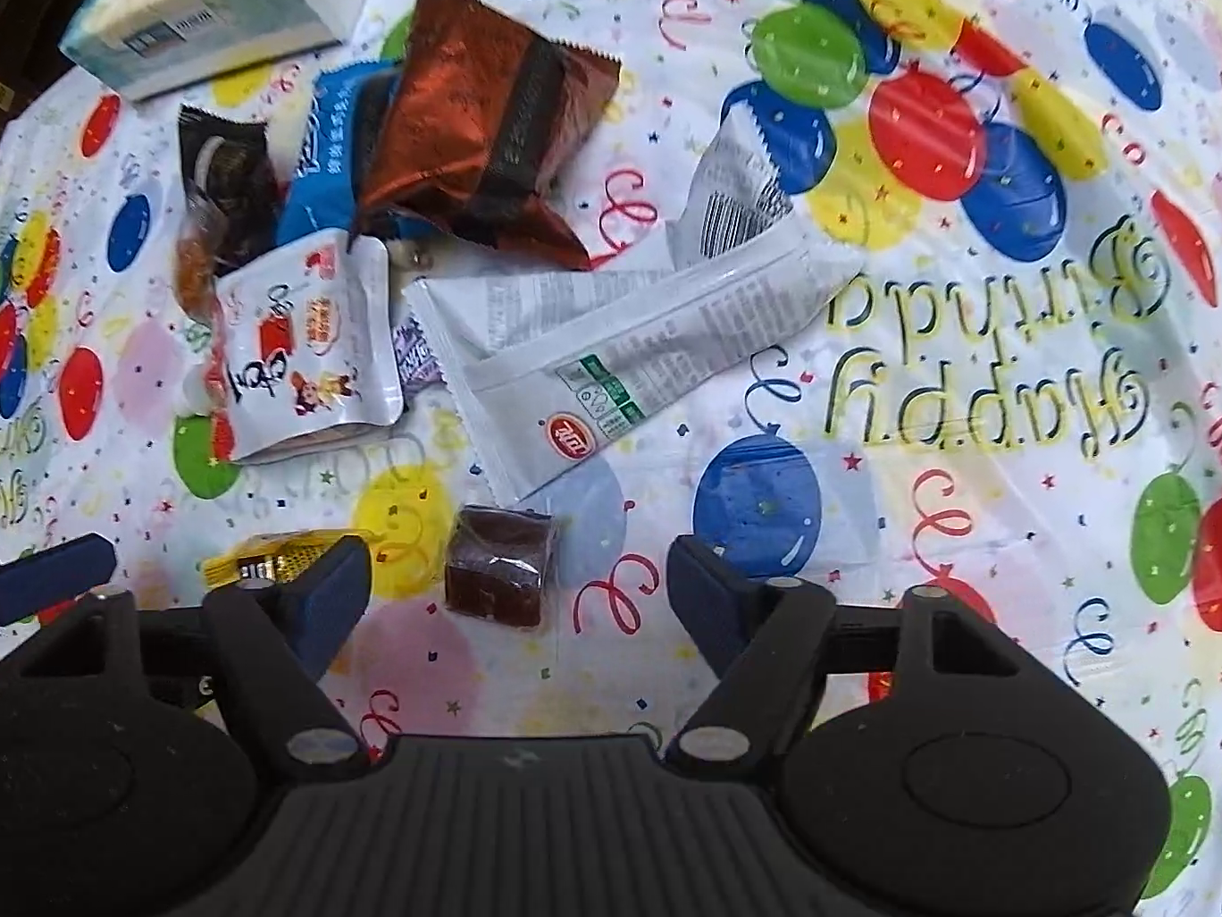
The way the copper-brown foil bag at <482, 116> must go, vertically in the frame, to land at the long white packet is down.
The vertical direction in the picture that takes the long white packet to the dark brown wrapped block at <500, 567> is down.
